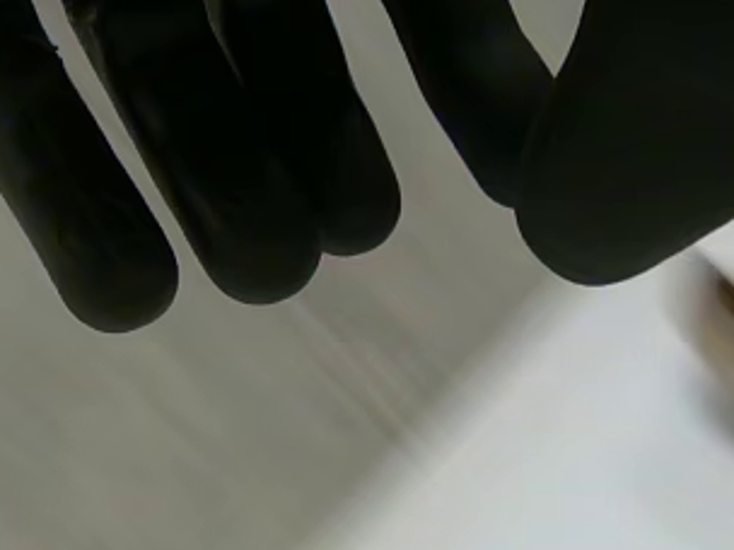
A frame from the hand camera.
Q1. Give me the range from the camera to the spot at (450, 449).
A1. 67.0 centimetres

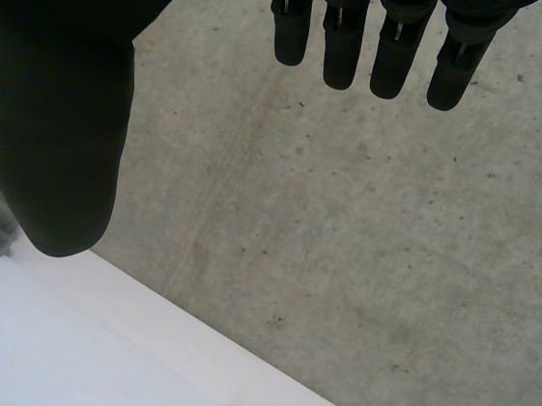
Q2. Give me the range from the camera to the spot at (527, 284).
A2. 56.0 centimetres

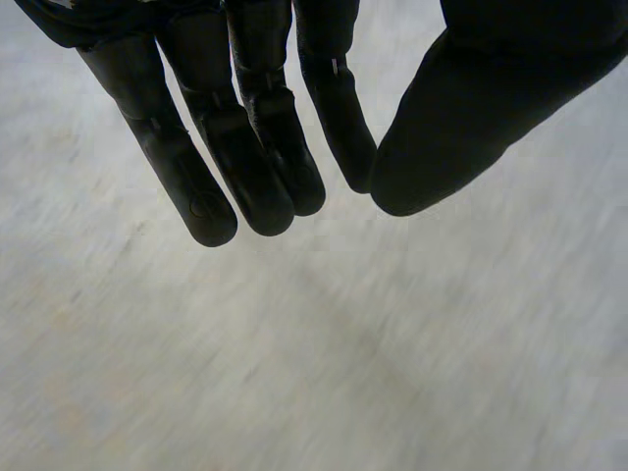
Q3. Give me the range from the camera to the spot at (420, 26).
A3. 93.3 centimetres

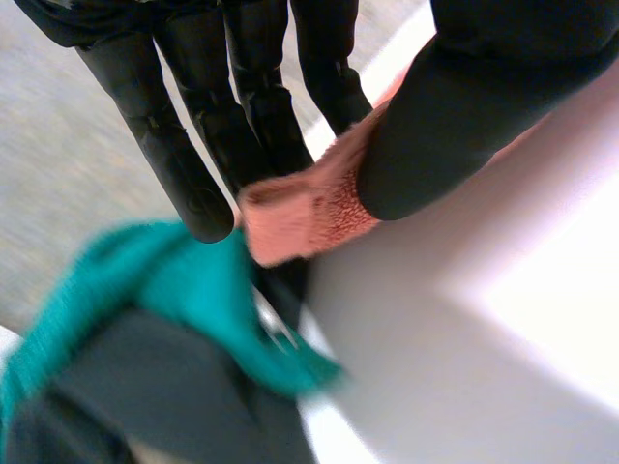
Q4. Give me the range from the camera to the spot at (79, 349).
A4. 20.7 centimetres

